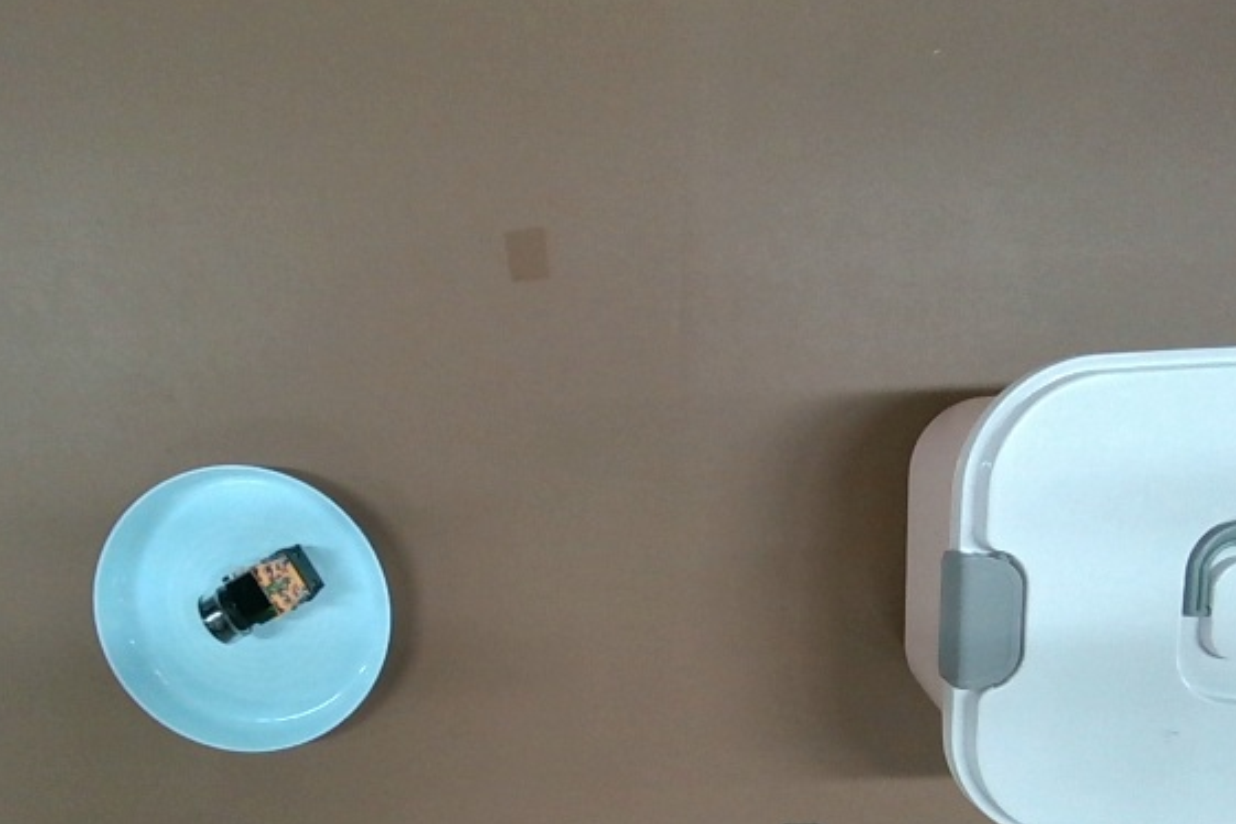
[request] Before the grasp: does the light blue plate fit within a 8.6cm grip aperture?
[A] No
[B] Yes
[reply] A
